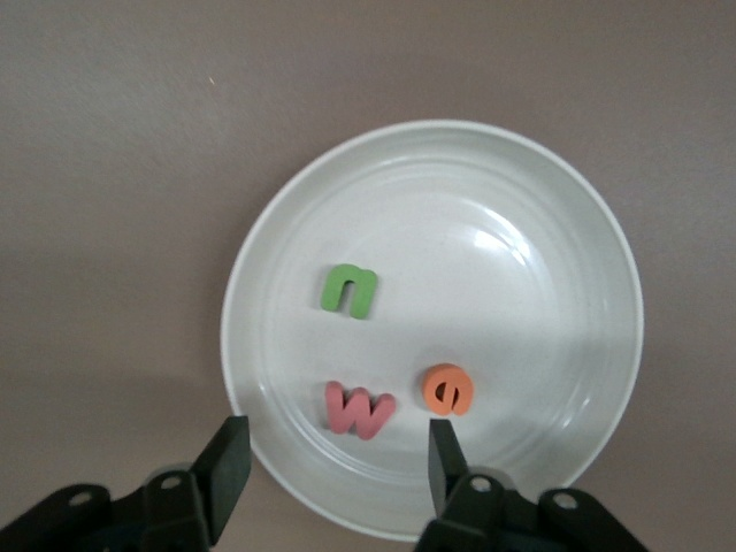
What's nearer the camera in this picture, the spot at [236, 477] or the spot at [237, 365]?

In the depth comparison of the spot at [236, 477] and the spot at [237, 365], the closer one is the spot at [236, 477].

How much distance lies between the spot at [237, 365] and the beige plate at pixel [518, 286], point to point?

The estimated distance from the beige plate at pixel [518, 286] to the spot at [237, 365] is 142 mm.

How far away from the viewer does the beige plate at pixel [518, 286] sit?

The beige plate at pixel [518, 286] has a depth from the camera of 226 mm.

